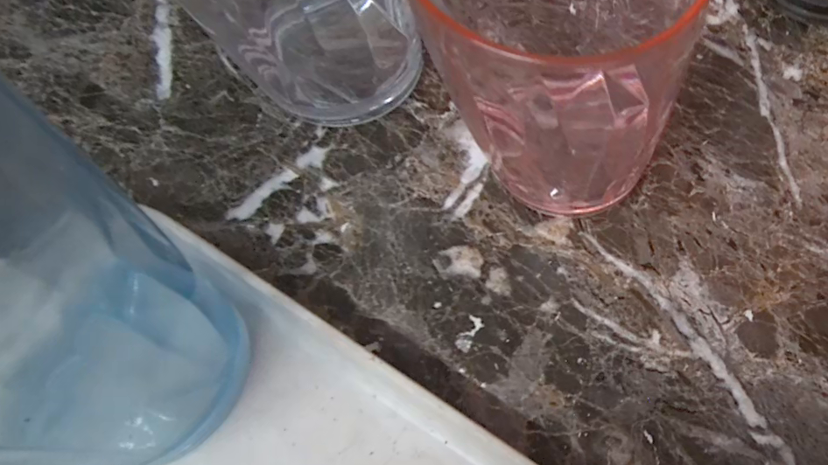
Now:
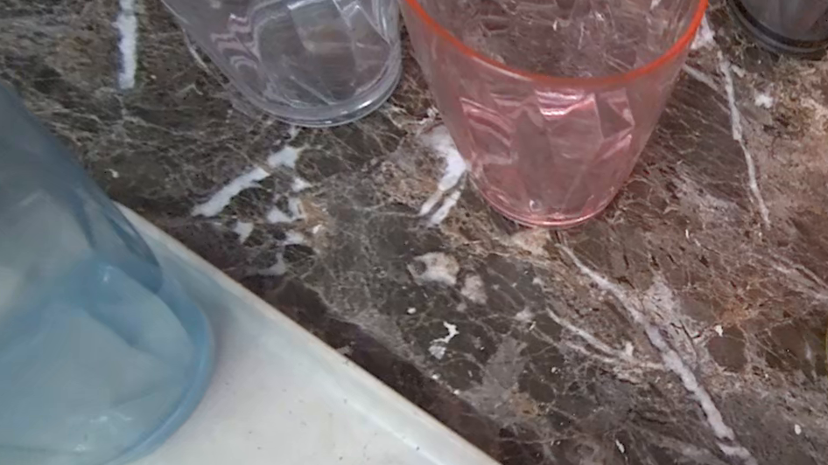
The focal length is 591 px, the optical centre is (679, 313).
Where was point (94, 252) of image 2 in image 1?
[121, 260]
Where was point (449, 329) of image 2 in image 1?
[474, 322]
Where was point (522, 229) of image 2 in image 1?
[545, 219]
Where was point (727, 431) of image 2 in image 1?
[759, 419]
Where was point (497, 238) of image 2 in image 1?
[520, 229]
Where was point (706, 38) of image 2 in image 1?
[730, 11]
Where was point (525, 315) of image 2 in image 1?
[550, 306]
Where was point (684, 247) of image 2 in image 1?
[711, 230]
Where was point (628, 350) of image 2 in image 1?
[654, 338]
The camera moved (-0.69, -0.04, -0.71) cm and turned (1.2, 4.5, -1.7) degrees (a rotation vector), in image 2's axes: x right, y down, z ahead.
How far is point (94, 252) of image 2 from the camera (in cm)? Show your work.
Match in image 1: (121, 260)
Lens distortion: small
With the camera's turn undone = (121, 260) rotated by (-1.2, -4.5, 1.7) degrees = (29, 250)
Shift in x = 29 − 94 = -65 px
Pixels from centre = 29 − 679 = -650 px
Depth = (focal length × move right − pixels from centre × move ahead) ÷ shift = (591 × (-0.69) − (-650) × (-0.71)) ÷ (-65) = (-407.79 − 461.5) ÷ (-65) = -869.29 ÷ (-65) = 13.4 cm
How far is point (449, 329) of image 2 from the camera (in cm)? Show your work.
Match in image 1: (474, 322)
Lens distortion: small
With the camera's turn undone = (474, 322) rotated by (-1.2, -4.5, 1.7) degrees = (420, 328)
Shift in x = 420 − 449 = -29 px
Pixels from centre = 420 − 679 = -259 px
Depth = (focal length × move right − pixels from centre × move ahead) ÷ shift = (591 × (-0.69) − (-259) × (-0.71)) ÷ (-29) = (-407.79 − 183.89) ÷ (-29) = -591.68 ÷ (-29) = 20.4 cm
